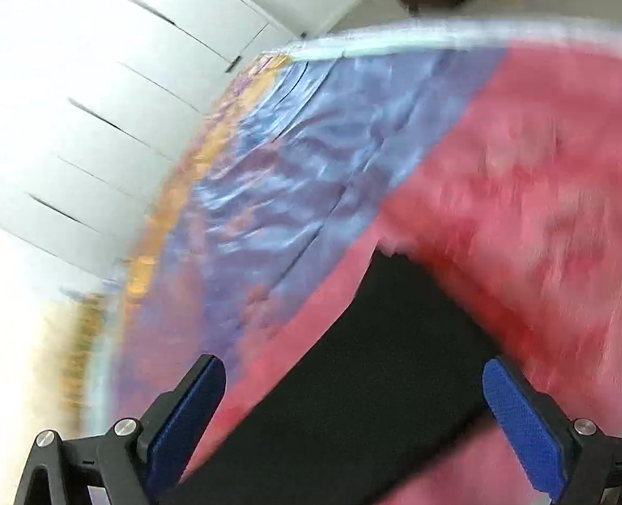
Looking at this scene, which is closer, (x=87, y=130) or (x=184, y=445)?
(x=184, y=445)

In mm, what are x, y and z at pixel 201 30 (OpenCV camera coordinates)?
(-808, -1522, 1795)

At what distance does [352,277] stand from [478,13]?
149.4 centimetres

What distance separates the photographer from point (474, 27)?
10.16 inches

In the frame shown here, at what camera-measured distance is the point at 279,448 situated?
0.712 ft

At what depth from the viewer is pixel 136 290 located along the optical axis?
1.101 meters

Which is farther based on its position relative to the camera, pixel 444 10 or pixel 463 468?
pixel 444 10

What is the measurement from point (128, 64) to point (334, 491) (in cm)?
250.3

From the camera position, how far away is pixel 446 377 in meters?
0.150

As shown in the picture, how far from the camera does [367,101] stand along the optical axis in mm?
349

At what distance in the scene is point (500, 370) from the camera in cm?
8.6

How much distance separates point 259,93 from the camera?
814 mm

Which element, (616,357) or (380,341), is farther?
(380,341)

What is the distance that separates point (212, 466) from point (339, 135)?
0.393m

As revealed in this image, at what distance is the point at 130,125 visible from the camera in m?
1.970

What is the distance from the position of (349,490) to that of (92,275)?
2.974m

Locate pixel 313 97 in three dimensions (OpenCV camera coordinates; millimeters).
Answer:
(-2, -246, 483)

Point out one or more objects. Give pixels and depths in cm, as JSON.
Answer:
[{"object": "bedspread", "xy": [586, 197], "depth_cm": 12.8}, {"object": "pants", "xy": [363, 388], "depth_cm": 18.9}]
